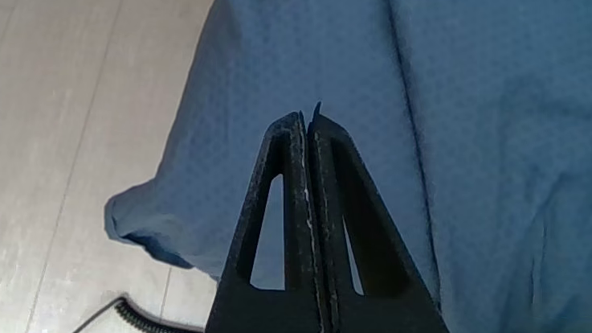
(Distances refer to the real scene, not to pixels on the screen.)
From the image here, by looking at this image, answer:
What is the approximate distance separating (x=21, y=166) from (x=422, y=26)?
848mm

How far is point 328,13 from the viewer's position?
0.337 m

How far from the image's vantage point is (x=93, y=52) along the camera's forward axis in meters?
0.995

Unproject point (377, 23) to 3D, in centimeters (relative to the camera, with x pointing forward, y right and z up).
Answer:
(33.1, 5.2, 9.0)

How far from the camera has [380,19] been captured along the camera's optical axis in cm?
33.1

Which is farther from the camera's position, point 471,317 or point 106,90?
point 106,90

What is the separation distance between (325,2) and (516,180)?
0.163 m

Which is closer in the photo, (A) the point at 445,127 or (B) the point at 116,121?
(A) the point at 445,127

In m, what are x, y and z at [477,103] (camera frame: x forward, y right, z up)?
(0.318, 0.108, 0.038)

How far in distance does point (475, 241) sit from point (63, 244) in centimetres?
77.1

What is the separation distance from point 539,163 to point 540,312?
11.4cm

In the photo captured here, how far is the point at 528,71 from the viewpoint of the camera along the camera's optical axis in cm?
32.4

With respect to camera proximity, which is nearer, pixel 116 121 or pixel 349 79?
pixel 349 79

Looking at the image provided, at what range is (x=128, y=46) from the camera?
100.0 cm

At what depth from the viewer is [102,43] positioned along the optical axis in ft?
3.281

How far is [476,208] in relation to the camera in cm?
32.3

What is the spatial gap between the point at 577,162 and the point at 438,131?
0.087 meters

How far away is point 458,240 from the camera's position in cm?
32.5

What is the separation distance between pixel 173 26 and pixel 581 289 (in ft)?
2.836

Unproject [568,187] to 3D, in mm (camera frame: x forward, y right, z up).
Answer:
(328, 165, -13)

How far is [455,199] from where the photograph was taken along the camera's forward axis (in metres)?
0.321
